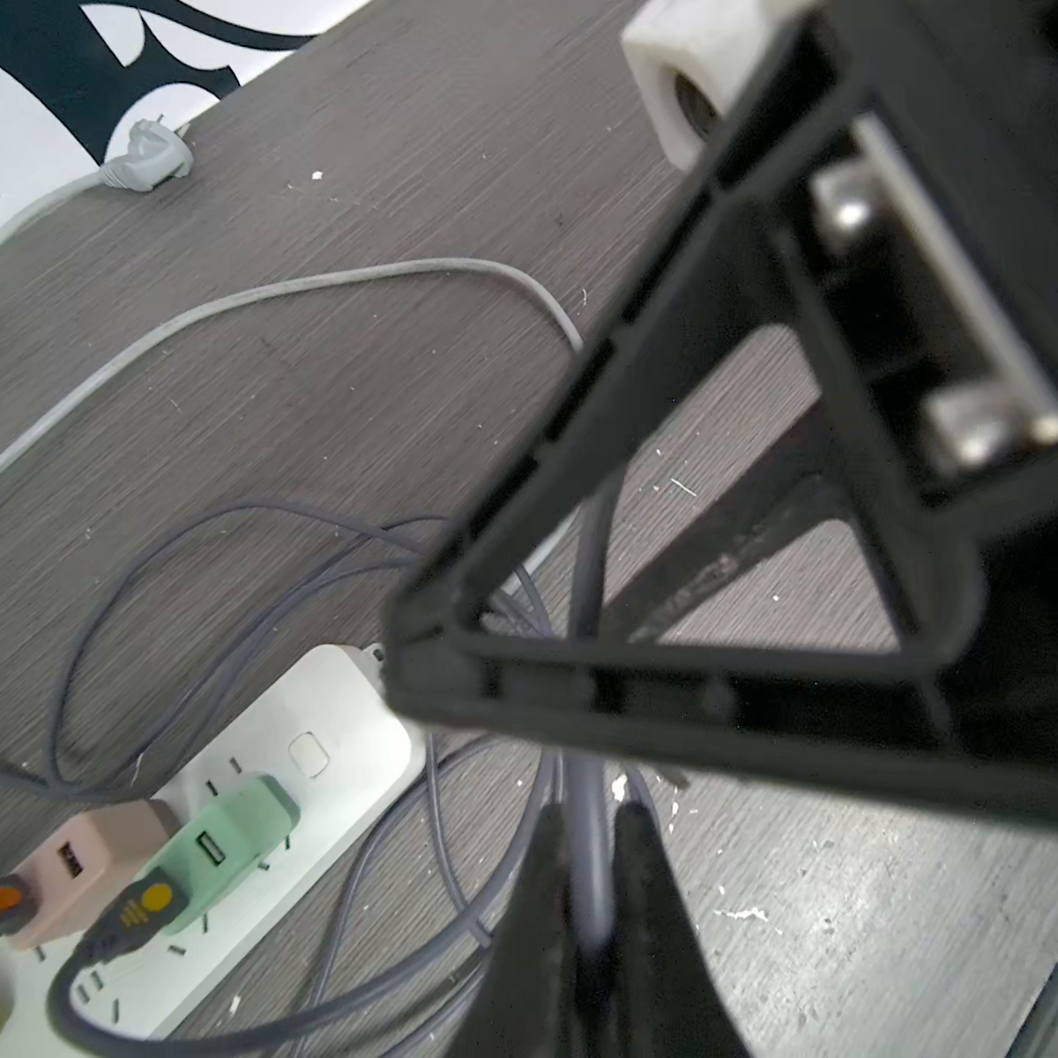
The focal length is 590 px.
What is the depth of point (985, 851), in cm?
28.6
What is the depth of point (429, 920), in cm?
27.3
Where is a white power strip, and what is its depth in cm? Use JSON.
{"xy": [141, 994], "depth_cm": 24.2}
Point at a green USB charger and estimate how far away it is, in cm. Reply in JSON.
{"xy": [235, 831], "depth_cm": 23.2}
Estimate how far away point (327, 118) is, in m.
0.44
